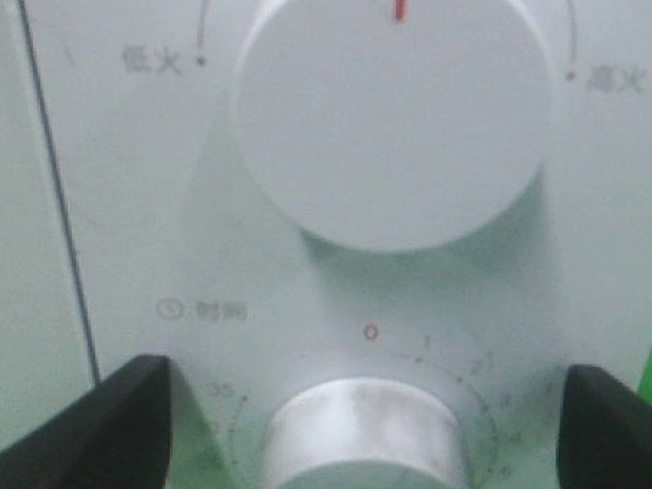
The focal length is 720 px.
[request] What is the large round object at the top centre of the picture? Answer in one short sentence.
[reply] It is a white control knob on an appliance panel.
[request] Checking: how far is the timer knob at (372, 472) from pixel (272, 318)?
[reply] 1.1 in
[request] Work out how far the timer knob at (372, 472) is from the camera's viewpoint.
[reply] 4.5 in
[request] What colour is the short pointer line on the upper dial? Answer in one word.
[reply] Red
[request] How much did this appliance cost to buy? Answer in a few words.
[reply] Can't tell from the photo.
